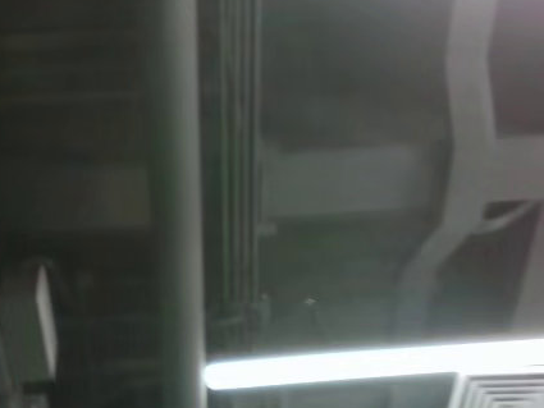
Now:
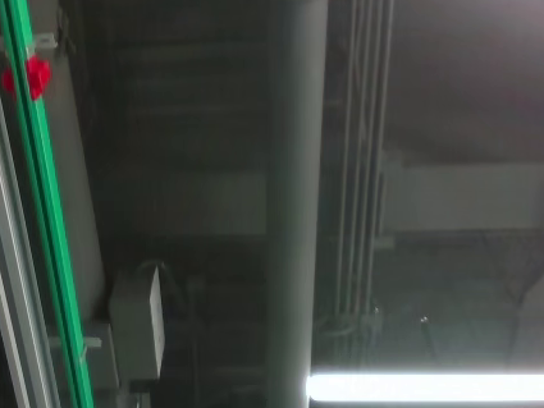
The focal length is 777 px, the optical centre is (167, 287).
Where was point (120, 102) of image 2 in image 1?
out of view
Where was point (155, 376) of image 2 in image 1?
[49, 377]
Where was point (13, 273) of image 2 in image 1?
out of view
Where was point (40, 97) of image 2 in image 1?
out of view
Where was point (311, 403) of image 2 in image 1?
[208, 392]
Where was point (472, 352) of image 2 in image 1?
[357, 330]
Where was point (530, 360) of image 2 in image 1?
[410, 334]
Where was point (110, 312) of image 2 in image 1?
out of view
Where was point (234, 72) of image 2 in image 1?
[110, 62]
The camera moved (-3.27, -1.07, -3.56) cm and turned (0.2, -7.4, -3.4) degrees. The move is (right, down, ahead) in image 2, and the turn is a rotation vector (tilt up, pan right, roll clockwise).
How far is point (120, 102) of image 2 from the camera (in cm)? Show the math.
Same point in image 1: out of view, so can't triangulate
Depth ≈ 249.1 cm
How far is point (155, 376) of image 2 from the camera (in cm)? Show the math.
Same point in image 1: (49, 377)
Lens distortion: small
Corrected for the turn = (49, 377) rotated by (-0.2, 7.4, 3.4) degrees = (145, 375)
Shift in x = 145 - 155 = -10 px
Pixels from centre = 145 - 167 = -22 px
Depth = (focal length × move right - pixels from centre × move ahead) / shift = (777 × (-3.27) - (-22) × (-3.56)) / (-10) = (-2540.79 - 78.32) / (-10) = -2619.11 / (-10) = 261.9 cm
